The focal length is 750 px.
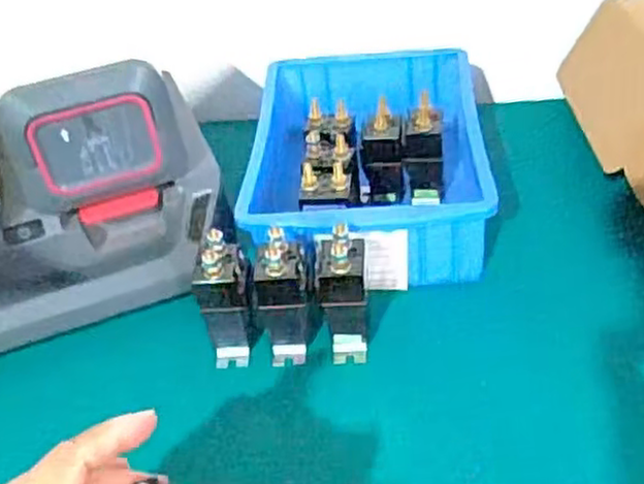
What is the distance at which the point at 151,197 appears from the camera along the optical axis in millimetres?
551

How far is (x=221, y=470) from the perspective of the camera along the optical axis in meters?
0.446

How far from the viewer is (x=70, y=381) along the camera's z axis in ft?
1.687

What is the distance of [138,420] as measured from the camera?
30.8 cm

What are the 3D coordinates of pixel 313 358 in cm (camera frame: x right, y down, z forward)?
(-0.6, 7.8, 50.6)

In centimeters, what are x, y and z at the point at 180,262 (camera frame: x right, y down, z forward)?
(-10.2, 1.5, 54.4)

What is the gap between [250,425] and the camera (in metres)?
0.474

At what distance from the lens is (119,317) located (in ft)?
1.777

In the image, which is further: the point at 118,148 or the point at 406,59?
the point at 406,59

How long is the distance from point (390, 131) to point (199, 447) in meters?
0.278

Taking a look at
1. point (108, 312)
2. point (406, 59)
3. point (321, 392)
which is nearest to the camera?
point (321, 392)

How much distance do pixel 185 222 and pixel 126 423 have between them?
0.849 ft

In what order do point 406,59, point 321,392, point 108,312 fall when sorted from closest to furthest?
point 321,392 < point 108,312 < point 406,59

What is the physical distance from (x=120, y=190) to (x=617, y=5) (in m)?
0.448

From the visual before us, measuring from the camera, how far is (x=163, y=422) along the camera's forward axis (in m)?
0.483

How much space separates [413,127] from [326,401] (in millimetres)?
225

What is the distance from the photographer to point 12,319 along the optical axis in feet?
1.692

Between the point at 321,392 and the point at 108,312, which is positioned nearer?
the point at 321,392

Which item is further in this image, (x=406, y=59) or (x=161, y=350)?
(x=406, y=59)

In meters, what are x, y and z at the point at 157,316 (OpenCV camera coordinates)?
(-0.117, 0.053, 0.539)

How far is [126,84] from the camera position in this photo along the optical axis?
0.510 meters

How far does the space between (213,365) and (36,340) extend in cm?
12.6

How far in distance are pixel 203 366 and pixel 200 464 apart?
7.9 cm
